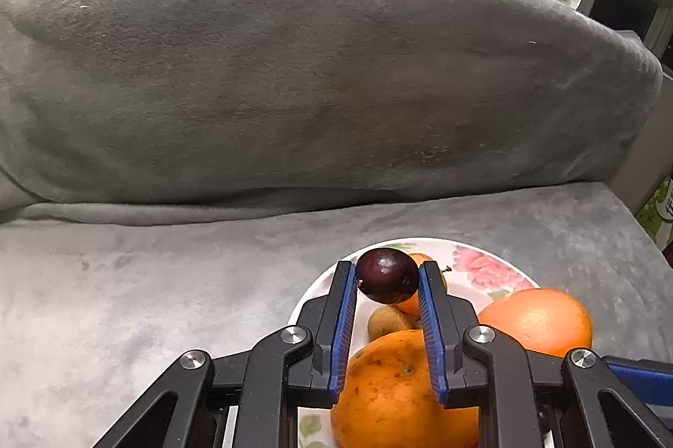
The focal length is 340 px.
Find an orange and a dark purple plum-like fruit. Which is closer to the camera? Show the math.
Orange: pixel (546, 320), depth ~ 14.1 cm
Dark purple plum-like fruit: pixel (386, 271), depth ~ 11.6 cm
Comparison: 11.6 < 14.1
Answer: dark purple plum-like fruit
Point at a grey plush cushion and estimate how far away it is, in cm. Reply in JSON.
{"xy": [277, 62], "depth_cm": 16.8}
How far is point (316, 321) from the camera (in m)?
0.089
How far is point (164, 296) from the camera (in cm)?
16.8
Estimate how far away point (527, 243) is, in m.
0.282
